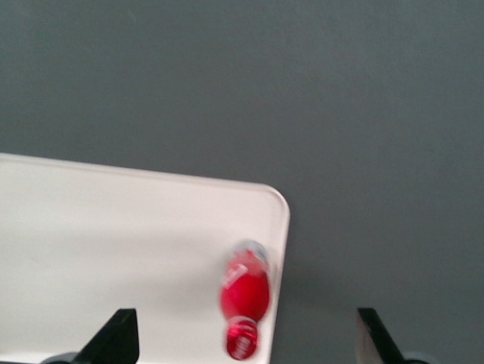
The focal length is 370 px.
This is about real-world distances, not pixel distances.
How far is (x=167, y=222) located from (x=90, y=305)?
0.144 m

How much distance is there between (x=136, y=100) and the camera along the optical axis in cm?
42.3

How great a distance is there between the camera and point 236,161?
1.428 ft

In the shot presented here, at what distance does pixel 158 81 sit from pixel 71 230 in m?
0.202

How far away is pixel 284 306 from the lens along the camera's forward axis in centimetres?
46.9

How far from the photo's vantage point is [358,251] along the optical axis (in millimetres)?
457

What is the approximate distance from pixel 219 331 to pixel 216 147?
9.21 inches

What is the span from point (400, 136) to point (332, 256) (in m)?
0.169

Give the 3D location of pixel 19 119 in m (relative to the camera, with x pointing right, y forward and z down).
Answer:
(-0.247, 0.426, -0.069)

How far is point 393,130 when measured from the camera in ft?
1.413

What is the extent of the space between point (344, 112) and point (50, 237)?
0.377 m

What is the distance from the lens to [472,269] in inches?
18.20

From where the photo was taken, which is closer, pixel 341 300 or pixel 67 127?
pixel 67 127

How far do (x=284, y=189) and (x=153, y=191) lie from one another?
156 mm

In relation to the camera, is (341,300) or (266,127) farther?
(341,300)

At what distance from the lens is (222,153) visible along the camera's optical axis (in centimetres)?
43.4

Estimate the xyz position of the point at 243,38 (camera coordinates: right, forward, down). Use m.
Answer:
(0.002, 0.412, -0.159)

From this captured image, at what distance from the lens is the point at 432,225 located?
0.452 meters

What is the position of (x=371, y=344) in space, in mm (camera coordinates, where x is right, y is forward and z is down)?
(39, 108, 49)

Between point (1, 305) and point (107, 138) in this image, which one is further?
point (1, 305)

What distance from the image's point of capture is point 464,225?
452 millimetres
